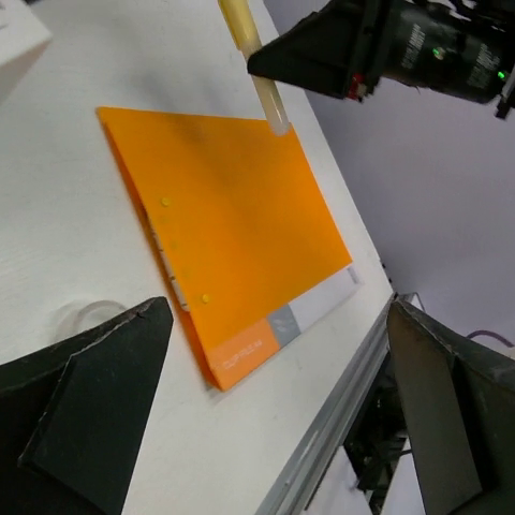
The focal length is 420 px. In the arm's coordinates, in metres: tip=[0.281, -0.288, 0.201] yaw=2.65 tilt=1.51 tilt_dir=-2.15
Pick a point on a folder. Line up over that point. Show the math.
Folder: at (225, 231)
Going straight down, the gripper lands at: (33, 392)
Error right in the picture ≈ 0.114 m
Error up in the picture ≈ 0.177 m
Picture right, in the arm's axes = (cos(yaw), sin(yaw)) = (cos(2.65), sin(2.65)) = (-0.882, 0.472)
Picture up, in the arm's axes = (-sin(yaw), cos(yaw)) = (-0.472, -0.882)
Move = error right × picture right + error up × picture up = 0.114 × (-0.882, 0.472) + 0.177 × (-0.472, -0.882) = (-0.184, -0.102) m
New position = tip + move = (0.281, -0.288) + (-0.184, -0.102) = (0.097, -0.390) m
Length of the move = √((-0.184)² + (-0.102)²) = 0.210 m
Lined up before moving (within 0.02 m)? 0.210 ≥ 0.02, so no
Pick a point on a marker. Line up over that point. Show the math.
Marker: at (269, 103)
Going straight down, the gripper lands at: (33, 392)
Error right in the picture ≈ 0.056 m
Error up in the picture ≈ 0.224 m
Picture right, in the arm's axes = (cos(yaw), sin(yaw)) = (cos(2.65), sin(2.65)) = (-0.882, 0.472)
Picture up, in the arm's axes = (-sin(yaw), cos(yaw)) = (-0.472, -0.882)
Move = error right × picture right + error up × picture up = 0.056 × (-0.882, 0.472) + 0.224 × (-0.472, -0.882) = (-0.155, -0.171) m
New position = tip + move = (0.281, -0.288) + (-0.155, -0.171) = (0.126, -0.459) m
Length of the move = √((-0.155)² + (-0.171)²) = 0.231 m
Lined up before moving (within 0.02 m)? 0.231 ≥ 0.02, so no
